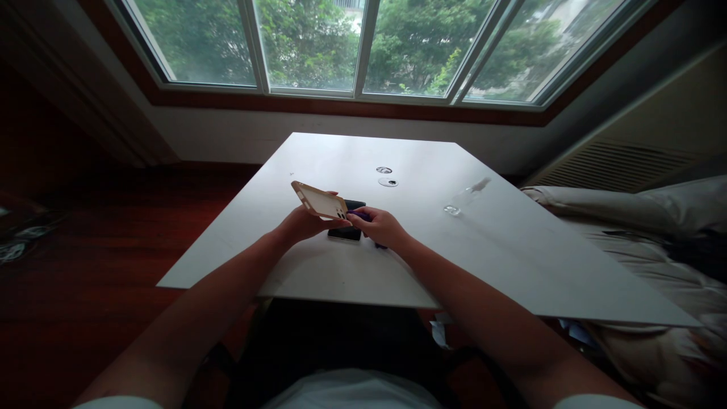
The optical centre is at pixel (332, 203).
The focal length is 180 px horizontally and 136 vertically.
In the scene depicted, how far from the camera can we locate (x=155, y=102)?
52.76 inches

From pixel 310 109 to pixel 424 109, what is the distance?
933 millimetres

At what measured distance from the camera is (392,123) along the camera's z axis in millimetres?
1681

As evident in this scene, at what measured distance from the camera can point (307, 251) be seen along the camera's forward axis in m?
0.35

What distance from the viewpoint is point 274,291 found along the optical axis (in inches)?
11.80

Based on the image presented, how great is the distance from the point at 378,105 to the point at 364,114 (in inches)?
5.47

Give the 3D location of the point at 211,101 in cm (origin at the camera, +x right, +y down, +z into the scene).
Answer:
(-93.8, -104.8, 137.6)

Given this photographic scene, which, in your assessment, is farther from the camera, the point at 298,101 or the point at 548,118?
the point at 548,118

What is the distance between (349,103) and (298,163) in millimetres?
1145

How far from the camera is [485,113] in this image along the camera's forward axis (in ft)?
5.02

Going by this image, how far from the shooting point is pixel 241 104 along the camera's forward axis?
1.38m

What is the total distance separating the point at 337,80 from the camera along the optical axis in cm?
750.9

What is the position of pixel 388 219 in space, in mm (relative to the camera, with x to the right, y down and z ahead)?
(107, 41, 332)

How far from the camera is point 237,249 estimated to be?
1.198 feet

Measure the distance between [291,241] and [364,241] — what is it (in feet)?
0.54

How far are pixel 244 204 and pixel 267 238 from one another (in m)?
0.23

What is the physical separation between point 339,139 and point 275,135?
1071 millimetres

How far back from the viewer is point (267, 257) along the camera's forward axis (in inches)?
11.66

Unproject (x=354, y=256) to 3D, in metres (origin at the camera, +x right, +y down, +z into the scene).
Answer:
(0.045, 0.141, 0.353)
